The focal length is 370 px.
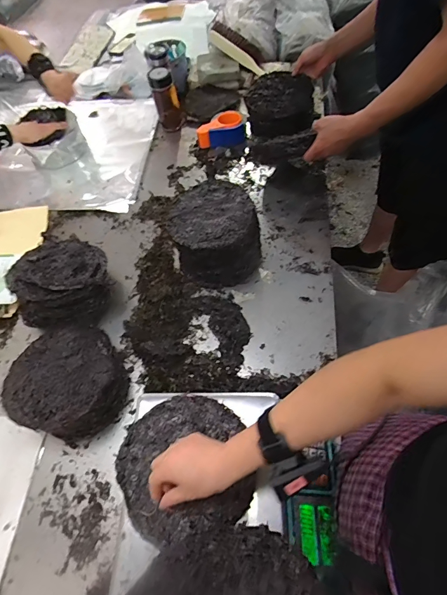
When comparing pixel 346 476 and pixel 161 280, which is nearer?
pixel 346 476

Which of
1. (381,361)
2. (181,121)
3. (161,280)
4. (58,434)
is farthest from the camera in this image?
(181,121)

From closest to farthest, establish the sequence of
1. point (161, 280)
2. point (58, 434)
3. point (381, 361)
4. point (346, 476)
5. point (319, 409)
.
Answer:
point (381, 361) < point (319, 409) < point (346, 476) < point (58, 434) < point (161, 280)

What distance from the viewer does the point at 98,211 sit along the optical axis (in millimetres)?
1101

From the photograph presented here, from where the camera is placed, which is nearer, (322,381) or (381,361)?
(381,361)

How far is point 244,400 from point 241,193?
1.581 ft

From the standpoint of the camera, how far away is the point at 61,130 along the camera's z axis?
3.741 ft

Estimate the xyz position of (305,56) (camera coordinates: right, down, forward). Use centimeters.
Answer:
(25.9, -76.8, 116.6)

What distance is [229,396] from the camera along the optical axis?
610 millimetres

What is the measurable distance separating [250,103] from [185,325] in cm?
72.1

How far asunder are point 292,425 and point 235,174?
2.805 ft

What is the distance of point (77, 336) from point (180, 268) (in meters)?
0.299

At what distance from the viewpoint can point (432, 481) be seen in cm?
43.6

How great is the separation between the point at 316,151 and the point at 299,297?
37.0 cm

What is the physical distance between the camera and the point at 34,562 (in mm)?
670

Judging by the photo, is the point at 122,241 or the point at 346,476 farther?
the point at 122,241

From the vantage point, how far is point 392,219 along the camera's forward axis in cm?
139.6

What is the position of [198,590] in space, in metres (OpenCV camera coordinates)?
(-0.024, 0.281, 0.367)

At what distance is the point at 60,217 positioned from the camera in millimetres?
1096

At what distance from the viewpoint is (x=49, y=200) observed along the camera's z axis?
1.259m

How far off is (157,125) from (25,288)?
2.371 feet

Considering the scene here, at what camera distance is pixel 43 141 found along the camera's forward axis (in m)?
1.152

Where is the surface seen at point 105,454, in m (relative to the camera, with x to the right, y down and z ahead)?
(-0.233, 0.311, 0.749)
